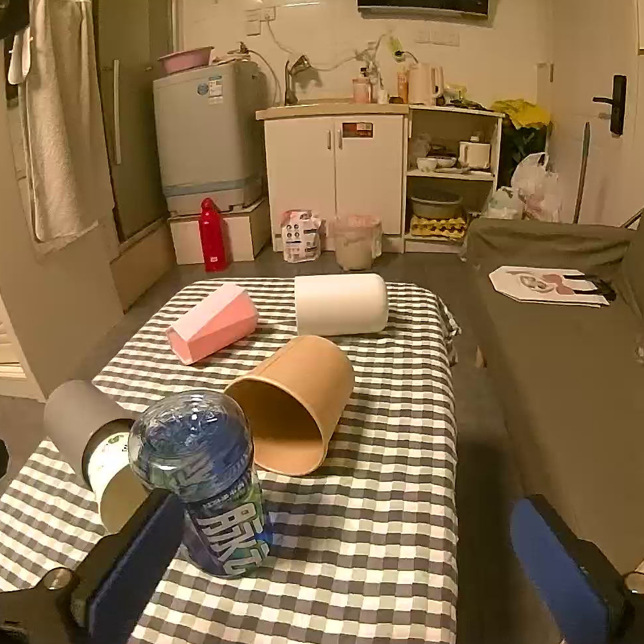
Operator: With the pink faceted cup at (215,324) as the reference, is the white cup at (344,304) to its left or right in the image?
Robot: right
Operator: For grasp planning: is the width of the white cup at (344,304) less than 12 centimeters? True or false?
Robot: true
